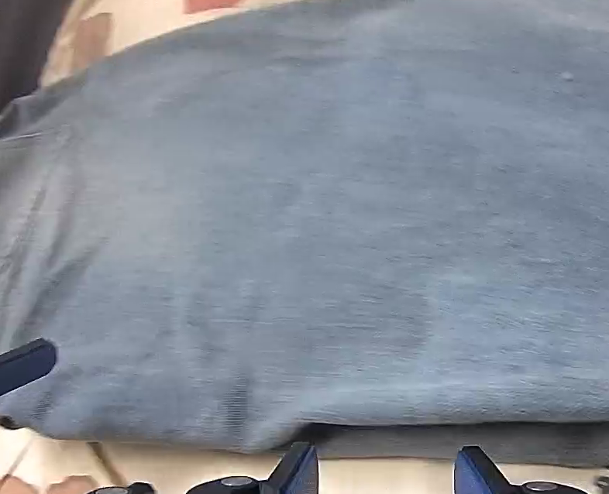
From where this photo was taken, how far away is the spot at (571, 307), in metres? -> 0.184 metres or so.
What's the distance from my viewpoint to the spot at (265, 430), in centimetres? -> It's about 22.5 centimetres away.
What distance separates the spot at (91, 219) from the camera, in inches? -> 13.2 inches, roughly.
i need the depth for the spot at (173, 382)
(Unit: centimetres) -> 26.0 centimetres, roughly.
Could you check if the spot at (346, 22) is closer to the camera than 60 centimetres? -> yes
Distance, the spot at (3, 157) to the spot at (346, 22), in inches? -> I get 12.3 inches.
